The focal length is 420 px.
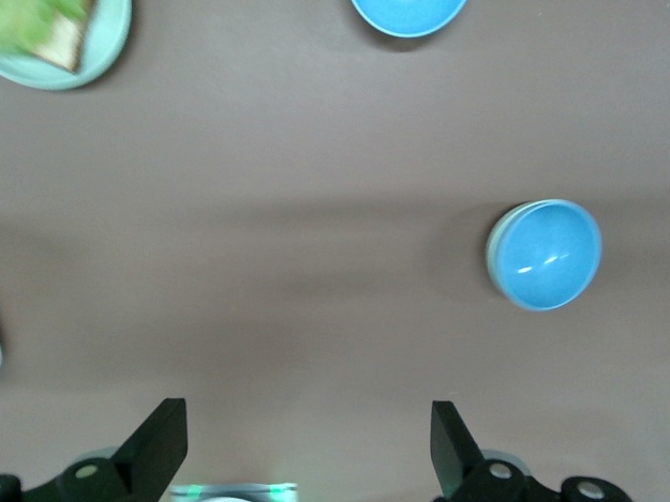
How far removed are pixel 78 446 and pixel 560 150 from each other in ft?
2.667

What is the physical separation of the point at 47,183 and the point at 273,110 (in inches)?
11.61

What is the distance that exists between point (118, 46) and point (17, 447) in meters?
0.607

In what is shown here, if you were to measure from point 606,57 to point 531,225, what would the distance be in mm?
215

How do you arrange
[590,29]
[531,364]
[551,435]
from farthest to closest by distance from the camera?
[551,435]
[531,364]
[590,29]

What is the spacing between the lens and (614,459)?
67.9cm

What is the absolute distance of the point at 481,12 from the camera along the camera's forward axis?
0.473 metres

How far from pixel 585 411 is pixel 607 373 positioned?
0.073 m

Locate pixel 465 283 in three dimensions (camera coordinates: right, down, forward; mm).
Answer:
(182, 45, 576)

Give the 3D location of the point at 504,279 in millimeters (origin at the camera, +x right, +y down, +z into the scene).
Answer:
(215, 37, 526)

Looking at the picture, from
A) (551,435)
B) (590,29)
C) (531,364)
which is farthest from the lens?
(551,435)

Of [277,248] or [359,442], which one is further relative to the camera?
[359,442]

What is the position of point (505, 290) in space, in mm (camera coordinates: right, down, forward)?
(218, 51, 528)

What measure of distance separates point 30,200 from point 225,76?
0.957ft

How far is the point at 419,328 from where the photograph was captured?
23.35 inches

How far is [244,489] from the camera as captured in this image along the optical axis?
66.9 cm

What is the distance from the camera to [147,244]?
21.17 inches

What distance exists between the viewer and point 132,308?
56.6 centimetres

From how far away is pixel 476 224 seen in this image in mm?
551

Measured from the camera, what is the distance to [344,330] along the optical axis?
0.589m

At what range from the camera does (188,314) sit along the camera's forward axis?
572 millimetres

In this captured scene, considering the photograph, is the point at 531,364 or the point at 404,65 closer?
the point at 404,65

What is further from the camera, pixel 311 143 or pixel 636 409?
pixel 636 409
